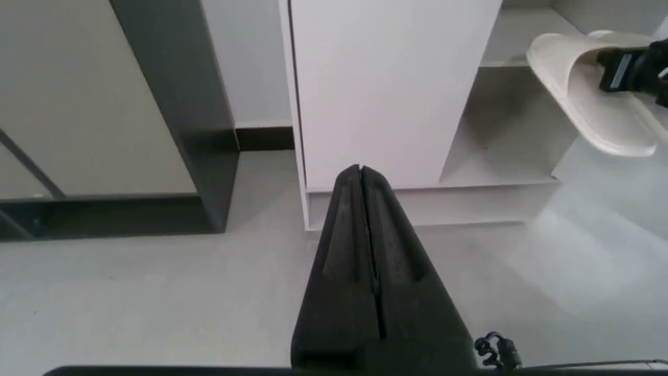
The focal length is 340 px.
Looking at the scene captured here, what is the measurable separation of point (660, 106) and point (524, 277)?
0.381m

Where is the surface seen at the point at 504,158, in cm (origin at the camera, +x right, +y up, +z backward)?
(30.6, 6.1, -59.4)

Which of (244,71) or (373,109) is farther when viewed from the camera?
(244,71)

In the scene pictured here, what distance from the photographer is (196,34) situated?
1.783ft

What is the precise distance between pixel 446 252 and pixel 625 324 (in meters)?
0.302

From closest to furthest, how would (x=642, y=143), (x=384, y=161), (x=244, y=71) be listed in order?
(x=642, y=143) < (x=384, y=161) < (x=244, y=71)

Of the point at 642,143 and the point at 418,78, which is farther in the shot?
the point at 418,78

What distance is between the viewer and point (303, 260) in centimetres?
62.7

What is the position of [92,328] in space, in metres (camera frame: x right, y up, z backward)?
(-0.386, -0.220, -0.551)

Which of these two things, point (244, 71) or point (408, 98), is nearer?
point (408, 98)

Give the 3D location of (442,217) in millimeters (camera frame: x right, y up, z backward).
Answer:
(218, -48, -666)

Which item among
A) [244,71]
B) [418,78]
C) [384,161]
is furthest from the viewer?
[244,71]

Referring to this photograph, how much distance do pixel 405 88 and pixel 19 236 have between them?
2.435 ft

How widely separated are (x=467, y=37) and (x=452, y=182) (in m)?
0.255

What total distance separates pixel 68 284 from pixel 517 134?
2.789 ft

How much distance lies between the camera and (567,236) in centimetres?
65.5

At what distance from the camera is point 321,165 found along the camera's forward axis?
0.525 m

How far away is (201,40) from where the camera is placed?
1.873ft

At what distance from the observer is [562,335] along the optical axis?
21.21 inches

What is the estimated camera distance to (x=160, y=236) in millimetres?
654

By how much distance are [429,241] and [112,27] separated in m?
0.579

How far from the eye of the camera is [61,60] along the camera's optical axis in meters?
0.375

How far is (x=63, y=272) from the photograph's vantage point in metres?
0.613
